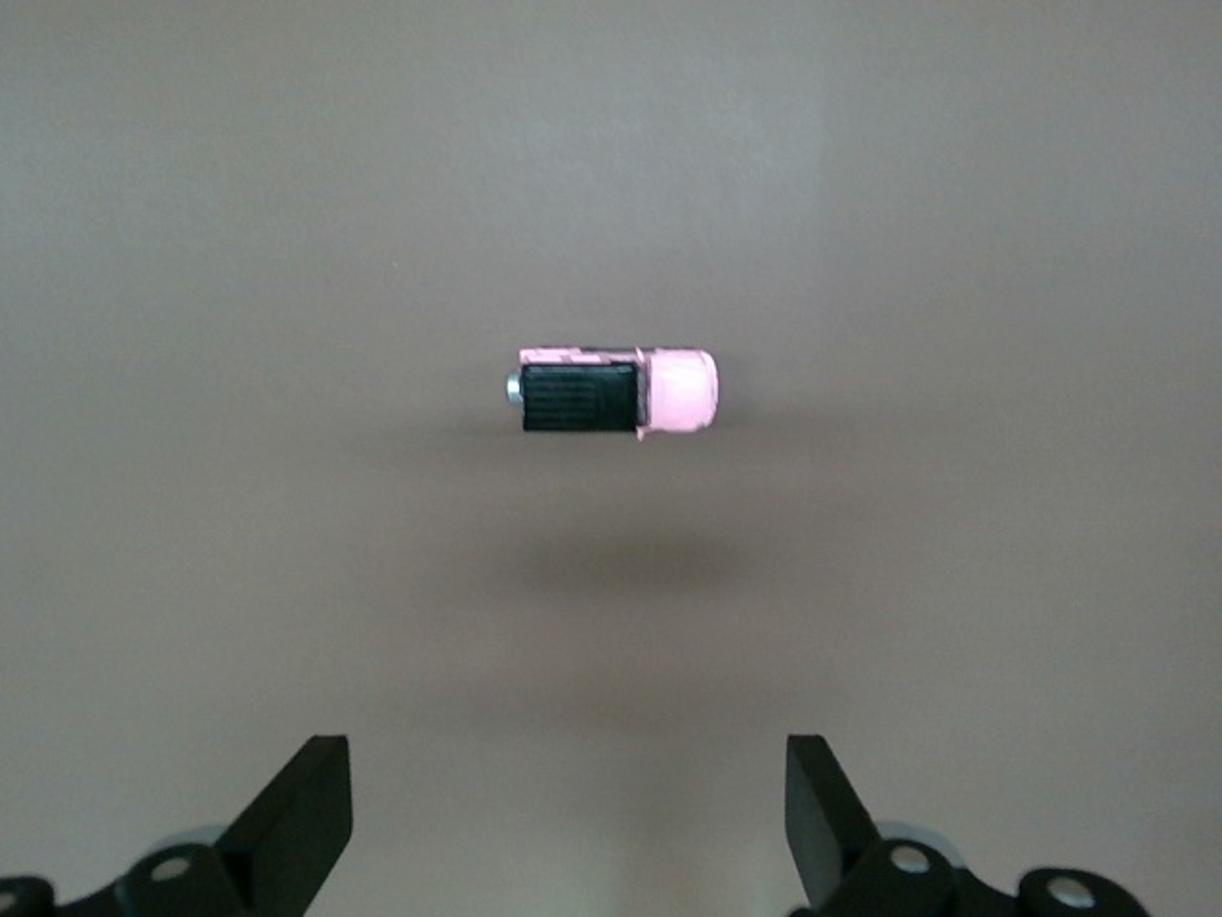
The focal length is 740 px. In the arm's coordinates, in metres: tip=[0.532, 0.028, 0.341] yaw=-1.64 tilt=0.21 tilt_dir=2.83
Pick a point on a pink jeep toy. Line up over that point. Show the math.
Pink jeep toy: pixel (623, 390)
Going straight down, the gripper lands at: (624, 425)
Error right in the picture ≈ 0.000 m
Error up in the picture ≈ 0.021 m
Picture right, in the arm's axes = (cos(yaw), sin(yaw)) = (cos(-1.64), sin(-1.64)) = (-0.069, -0.998)
Picture up, in the arm's axes = (-sin(yaw), cos(yaw)) = (0.998, -0.069)
Move = error right × picture right + error up × picture up = 0.000 × (-0.069, -0.998) + 0.021 × (0.998, -0.069) = (0.021, -0.001) m
Target = tip + move = (0.532, 0.028) + (0.021, -0.001) = (0.553, 0.027) m
Distance to move = √(0.021² + (-0.001)²) = 0.021 m
Lined up before moving (within 0.02 m)? 0.021 ≥ 0.02, so no
